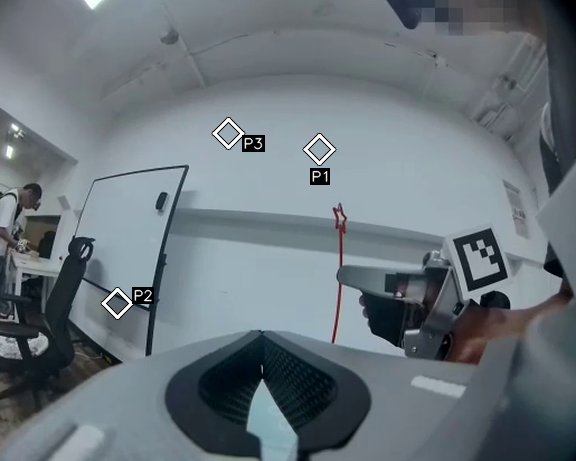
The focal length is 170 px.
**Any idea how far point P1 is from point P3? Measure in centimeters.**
~71.5 cm

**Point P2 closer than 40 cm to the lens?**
no

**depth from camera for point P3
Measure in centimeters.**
~121.9 cm

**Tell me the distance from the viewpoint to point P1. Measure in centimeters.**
~112.3 cm

